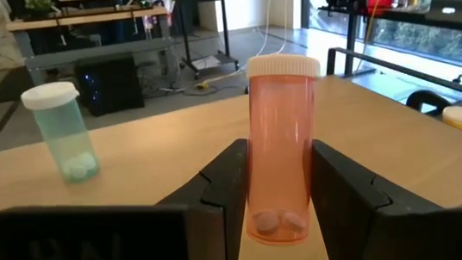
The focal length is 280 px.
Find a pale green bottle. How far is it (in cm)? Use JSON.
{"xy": [64, 130], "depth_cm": 16.7}
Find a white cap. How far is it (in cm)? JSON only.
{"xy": [283, 66], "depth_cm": 9.4}
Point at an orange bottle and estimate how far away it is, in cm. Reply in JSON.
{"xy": [460, 118], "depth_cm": 38.4}
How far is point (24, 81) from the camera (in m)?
3.577
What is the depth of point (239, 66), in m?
3.187
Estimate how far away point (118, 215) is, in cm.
3.5
